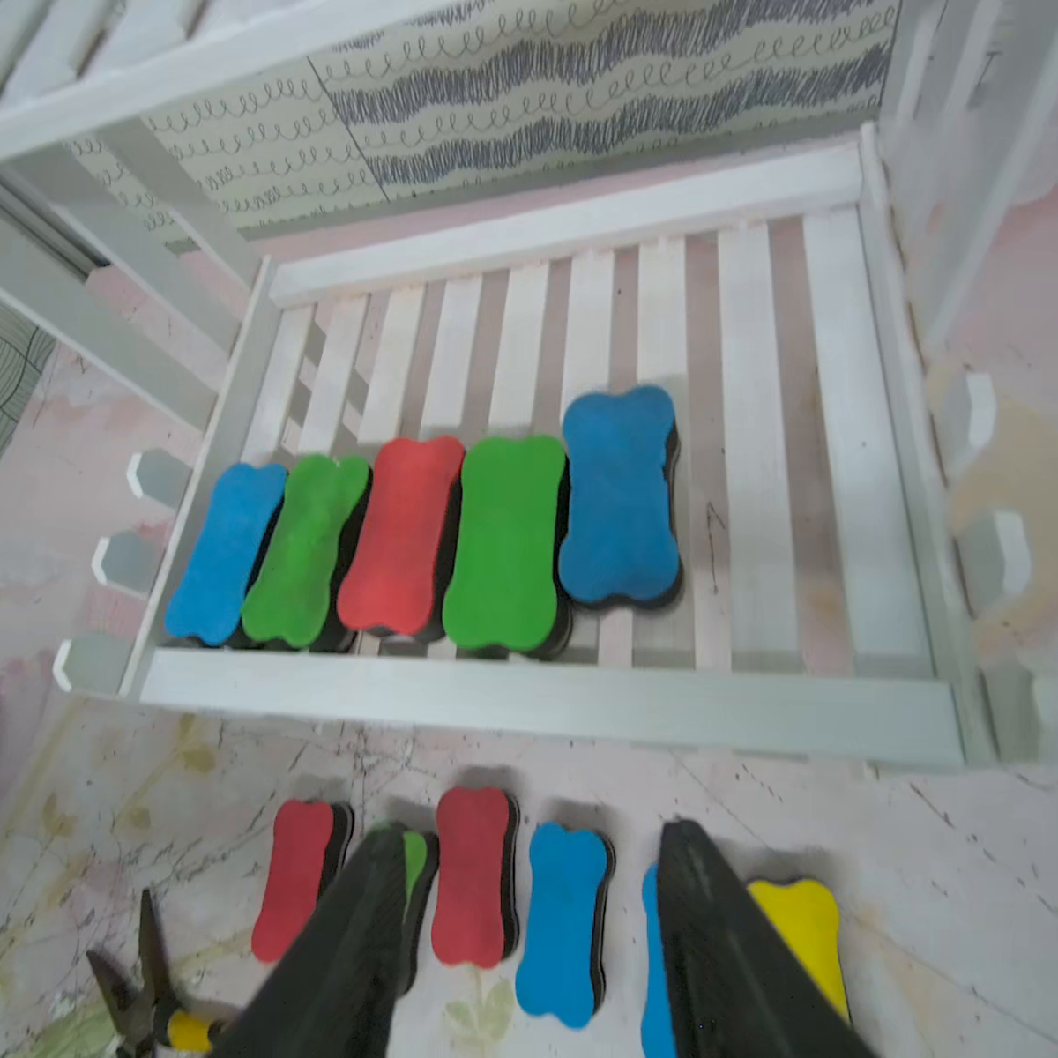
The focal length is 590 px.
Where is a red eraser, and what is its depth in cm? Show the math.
Pixel: (473, 935)
Opposite edges: (438, 878), (511, 878)
Apparent size = 511 - 438 = 73 px
Actual size ≈ 3.7 cm
Depth = focal length · actual size / apparent size = 590 · 3.7 / 73 = 29.9 cm
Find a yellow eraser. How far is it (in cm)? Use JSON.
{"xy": [801, 909], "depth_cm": 24.3}
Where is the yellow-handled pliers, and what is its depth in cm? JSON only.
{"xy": [149, 1016], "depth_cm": 31.6}
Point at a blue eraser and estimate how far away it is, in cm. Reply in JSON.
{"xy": [202, 614], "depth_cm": 22.8}
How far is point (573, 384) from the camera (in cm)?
23.6
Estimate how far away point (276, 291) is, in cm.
30.3
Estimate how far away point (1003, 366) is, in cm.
32.0
